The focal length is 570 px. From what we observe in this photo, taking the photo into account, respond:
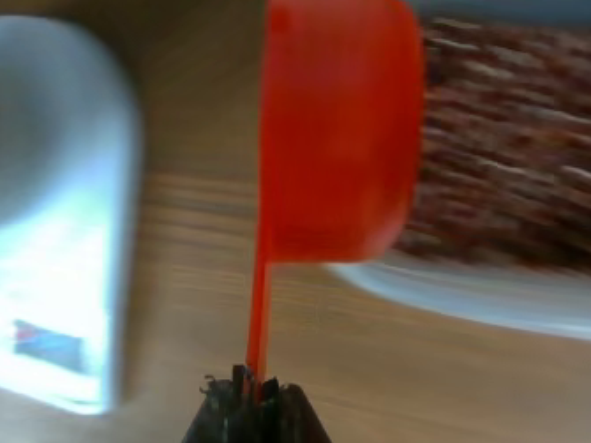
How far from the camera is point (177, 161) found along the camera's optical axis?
0.316 meters

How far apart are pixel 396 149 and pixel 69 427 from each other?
0.322 m

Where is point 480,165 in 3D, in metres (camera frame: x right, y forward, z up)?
(0.067, 0.211, 0.021)

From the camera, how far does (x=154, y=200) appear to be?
32.1cm

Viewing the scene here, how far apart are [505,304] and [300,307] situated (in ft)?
0.398

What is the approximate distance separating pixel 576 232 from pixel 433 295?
58 millimetres

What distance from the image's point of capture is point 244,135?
30.0 centimetres

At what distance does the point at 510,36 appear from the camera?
211 millimetres

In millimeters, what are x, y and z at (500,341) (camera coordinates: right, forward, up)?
(89, 255, -52)

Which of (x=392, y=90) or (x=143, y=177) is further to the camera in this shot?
(x=143, y=177)

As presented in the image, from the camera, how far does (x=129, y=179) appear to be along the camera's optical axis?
0.318m

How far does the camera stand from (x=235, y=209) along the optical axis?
0.993ft

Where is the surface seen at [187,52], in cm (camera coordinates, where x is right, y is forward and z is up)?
(-6.0, 31.4, 9.4)

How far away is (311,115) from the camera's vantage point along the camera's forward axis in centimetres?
9.7

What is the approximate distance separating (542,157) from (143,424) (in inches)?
9.91

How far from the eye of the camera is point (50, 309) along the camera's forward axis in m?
0.323

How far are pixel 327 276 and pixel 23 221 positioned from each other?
0.167m

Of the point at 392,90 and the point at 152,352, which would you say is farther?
the point at 152,352

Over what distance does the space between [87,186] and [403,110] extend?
23.6 centimetres

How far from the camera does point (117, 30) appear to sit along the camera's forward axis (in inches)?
13.07

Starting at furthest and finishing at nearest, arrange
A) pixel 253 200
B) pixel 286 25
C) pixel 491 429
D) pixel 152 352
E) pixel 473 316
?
pixel 152 352 > pixel 253 200 > pixel 491 429 > pixel 473 316 > pixel 286 25

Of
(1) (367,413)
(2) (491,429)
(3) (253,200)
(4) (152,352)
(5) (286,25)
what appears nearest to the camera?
(5) (286,25)

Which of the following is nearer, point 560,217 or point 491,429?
point 560,217
